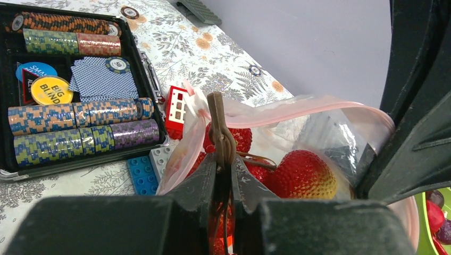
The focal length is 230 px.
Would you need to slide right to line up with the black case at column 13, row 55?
No
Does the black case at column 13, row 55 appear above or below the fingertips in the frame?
Above
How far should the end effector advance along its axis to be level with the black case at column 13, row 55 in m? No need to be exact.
About 0.22 meters
